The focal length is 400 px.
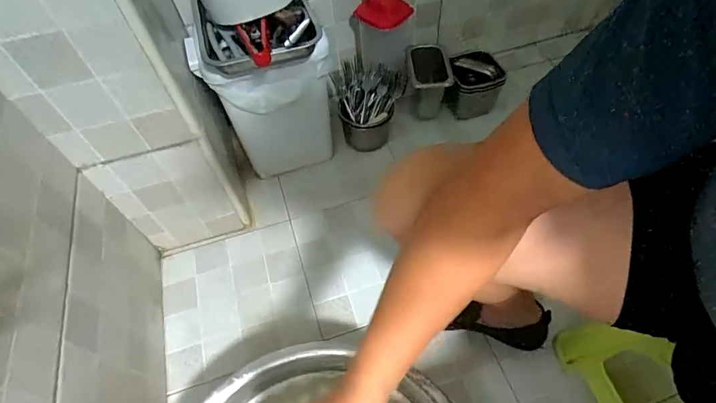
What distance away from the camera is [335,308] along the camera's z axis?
0.821 meters

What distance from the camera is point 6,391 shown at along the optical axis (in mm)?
413

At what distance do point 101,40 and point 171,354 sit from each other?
0.559 meters

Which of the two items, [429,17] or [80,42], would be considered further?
[429,17]

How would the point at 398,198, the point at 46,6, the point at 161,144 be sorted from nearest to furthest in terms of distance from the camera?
the point at 46,6 < the point at 161,144 < the point at 398,198

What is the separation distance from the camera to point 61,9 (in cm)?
49.9

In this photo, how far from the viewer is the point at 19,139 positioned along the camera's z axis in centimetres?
56.5

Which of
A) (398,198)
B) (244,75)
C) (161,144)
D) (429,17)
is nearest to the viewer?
(161,144)

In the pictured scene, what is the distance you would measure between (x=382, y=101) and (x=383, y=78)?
2.29 inches

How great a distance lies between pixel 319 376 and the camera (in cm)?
64.0

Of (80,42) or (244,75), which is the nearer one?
(80,42)

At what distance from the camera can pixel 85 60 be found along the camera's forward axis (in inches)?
21.77

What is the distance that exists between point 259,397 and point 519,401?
454 mm

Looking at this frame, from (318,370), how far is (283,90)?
1.734 ft

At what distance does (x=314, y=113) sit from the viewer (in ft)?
2.950

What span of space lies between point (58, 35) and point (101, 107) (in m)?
0.114

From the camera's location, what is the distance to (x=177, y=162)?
741 mm

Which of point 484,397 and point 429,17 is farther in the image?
point 429,17

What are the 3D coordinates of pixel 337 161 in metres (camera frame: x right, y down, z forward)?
(-0.052, -0.104, 1.039)

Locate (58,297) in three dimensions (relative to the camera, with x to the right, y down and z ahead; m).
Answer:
(-0.383, 0.123, 0.525)

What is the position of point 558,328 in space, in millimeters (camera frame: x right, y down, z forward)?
(350, 222, 686)

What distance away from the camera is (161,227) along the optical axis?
0.839 metres

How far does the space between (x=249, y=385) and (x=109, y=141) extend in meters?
0.453
